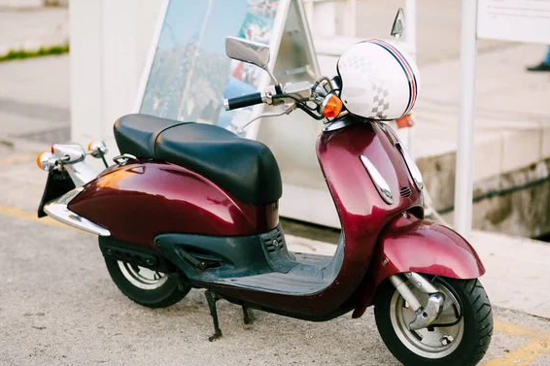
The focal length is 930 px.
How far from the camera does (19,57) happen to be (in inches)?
432

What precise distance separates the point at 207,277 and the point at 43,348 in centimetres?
78

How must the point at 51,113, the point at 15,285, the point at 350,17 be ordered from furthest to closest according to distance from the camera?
the point at 51,113
the point at 350,17
the point at 15,285

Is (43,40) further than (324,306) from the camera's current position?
Yes

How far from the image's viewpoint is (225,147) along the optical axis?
4021 mm

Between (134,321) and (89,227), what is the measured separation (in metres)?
0.49

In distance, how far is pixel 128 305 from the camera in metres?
4.57

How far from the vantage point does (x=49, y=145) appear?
294 inches

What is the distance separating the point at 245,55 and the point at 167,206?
852mm

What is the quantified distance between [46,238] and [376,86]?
2732 millimetres

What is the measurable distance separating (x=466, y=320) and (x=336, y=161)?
80 cm

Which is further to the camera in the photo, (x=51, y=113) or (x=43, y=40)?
(x=43, y=40)

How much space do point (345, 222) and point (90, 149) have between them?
155 cm

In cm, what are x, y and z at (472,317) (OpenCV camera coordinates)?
(75, 51, 352)

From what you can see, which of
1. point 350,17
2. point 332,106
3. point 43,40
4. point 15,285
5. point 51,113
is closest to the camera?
point 332,106

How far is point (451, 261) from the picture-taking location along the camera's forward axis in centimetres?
350

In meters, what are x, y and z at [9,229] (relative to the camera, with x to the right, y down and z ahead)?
(-1.62, 0.28, 5.70)

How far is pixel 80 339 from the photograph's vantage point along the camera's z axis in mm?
4169

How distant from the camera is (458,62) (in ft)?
33.7

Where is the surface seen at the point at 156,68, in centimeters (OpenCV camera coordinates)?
(-70, -68, 556)

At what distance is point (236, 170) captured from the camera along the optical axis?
399 cm

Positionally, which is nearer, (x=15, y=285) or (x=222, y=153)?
(x=222, y=153)

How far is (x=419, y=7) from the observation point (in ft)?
45.5
